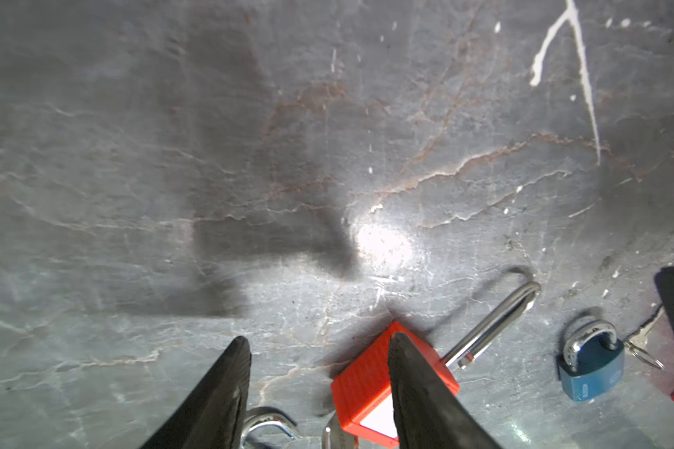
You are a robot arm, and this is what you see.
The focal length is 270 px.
[INFO] the blue padlock @ (x=590, y=369) horizontal offset from tool tip (inches; positive means left): -7
[INFO] gripper-frame up/down to the blue padlock @ (x=590, y=369) (inches; use signs: + is up): -3
[INFO] lateral correction for the red padlock @ (x=363, y=379): right
[INFO] depth reading for the blue padlock @ (x=590, y=369) (inches): 6
